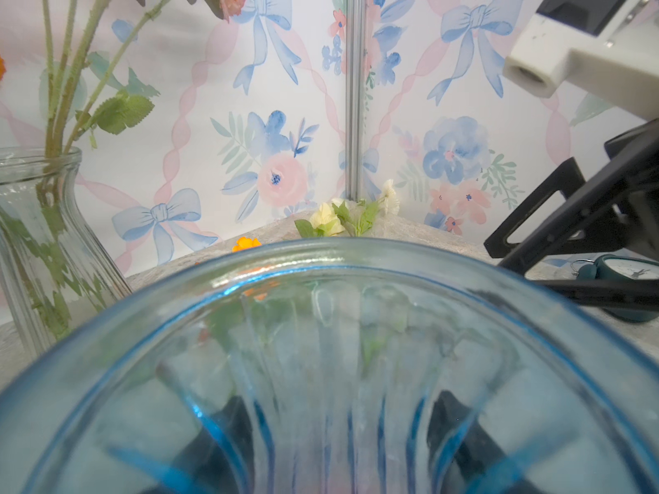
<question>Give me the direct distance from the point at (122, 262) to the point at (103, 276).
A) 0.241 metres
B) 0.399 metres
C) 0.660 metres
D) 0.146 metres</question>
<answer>A) 0.241 metres</answer>
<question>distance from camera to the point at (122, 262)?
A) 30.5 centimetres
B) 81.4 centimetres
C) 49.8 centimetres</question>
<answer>C) 49.8 centimetres</answer>
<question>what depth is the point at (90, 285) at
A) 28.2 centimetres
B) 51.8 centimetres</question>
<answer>A) 28.2 centimetres</answer>
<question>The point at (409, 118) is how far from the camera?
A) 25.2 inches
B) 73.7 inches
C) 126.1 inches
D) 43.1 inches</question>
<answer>A) 25.2 inches</answer>
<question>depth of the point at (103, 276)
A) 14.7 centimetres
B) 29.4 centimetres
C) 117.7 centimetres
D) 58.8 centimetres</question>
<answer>B) 29.4 centimetres</answer>
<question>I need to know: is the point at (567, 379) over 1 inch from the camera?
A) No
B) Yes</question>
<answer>B) Yes</answer>
